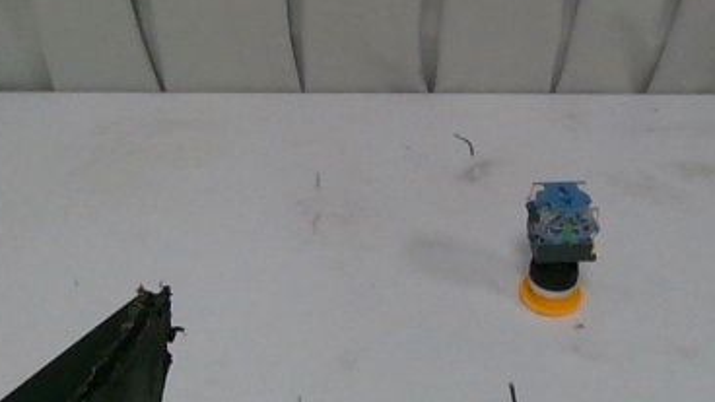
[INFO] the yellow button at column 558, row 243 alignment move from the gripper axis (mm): 77 to the right, then 201 down
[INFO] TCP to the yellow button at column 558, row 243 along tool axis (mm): 268
